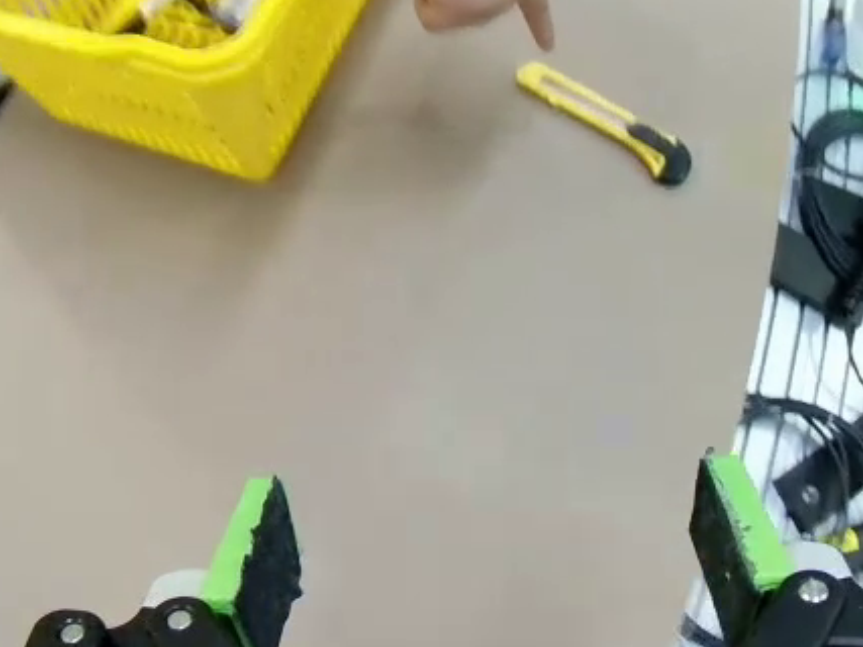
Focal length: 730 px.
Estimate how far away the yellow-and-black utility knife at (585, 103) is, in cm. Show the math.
Actual span ≈ 14.1 cm
Edge pixels: (528, 63), (688, 174)
Span in the image = √((688 - 528)² + (174 - 63)²) = 195 px
Depth = focal length × actual span / span in the image = 730 × 14.1 / 195 = 52.8 cm
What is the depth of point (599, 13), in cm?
56.3
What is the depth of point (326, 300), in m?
0.456
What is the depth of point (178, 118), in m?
0.382
